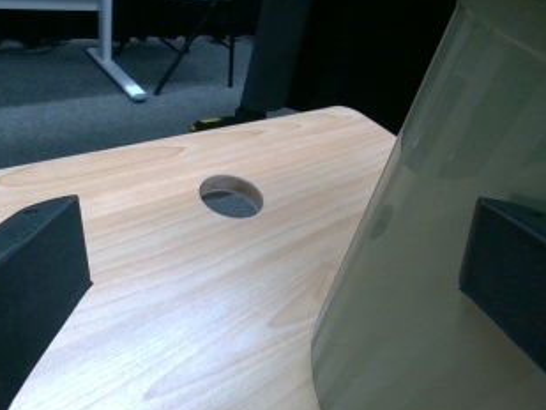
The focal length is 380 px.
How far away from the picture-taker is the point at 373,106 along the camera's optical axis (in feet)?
4.005

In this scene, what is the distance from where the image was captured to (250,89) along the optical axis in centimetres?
143.1

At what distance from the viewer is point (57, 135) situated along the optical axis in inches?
51.42

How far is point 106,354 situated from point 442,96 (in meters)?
0.175

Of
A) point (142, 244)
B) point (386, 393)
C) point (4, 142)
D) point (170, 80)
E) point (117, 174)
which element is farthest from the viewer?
point (170, 80)

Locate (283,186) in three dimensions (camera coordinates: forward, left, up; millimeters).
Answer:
(320, -8, 15)

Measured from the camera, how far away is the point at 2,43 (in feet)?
5.329

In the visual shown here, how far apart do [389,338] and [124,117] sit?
156.3 cm

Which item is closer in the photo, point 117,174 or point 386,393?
point 386,393

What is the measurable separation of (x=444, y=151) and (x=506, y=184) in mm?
17

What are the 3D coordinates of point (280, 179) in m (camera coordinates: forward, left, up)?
(0.328, -0.005, 0.022)

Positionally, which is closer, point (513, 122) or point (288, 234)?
point (513, 122)

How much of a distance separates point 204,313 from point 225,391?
43 millimetres

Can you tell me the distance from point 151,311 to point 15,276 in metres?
0.142

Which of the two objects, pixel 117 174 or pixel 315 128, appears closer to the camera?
pixel 117 174

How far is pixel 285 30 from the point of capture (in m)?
1.267

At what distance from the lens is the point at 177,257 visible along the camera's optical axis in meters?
0.232

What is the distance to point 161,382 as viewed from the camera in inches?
6.85

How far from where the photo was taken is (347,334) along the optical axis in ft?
0.543

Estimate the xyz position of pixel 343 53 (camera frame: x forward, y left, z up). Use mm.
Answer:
(1263, -226, 490)

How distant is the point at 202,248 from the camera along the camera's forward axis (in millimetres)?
244

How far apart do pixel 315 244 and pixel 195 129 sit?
4.444 feet

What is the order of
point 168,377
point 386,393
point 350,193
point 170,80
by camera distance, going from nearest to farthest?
point 386,393 < point 168,377 < point 350,193 < point 170,80
